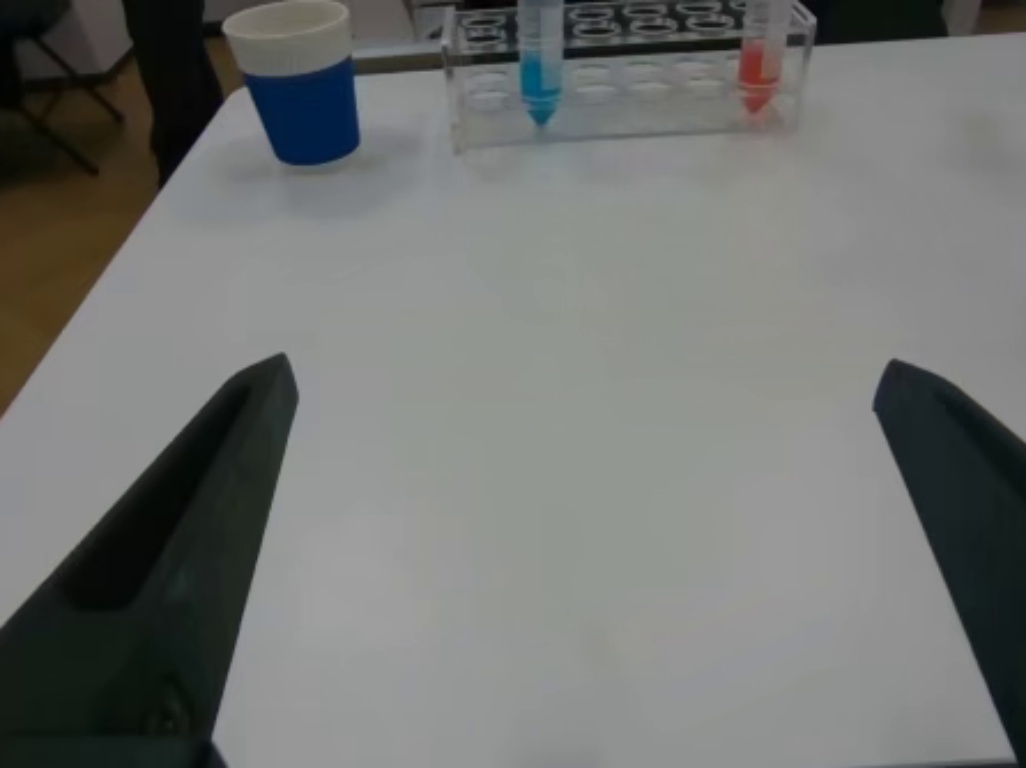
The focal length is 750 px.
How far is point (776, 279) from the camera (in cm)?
38.5
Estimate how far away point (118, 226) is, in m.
1.965
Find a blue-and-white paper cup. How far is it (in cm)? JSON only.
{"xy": [302, 134], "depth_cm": 48.1}
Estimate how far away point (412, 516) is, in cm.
28.5
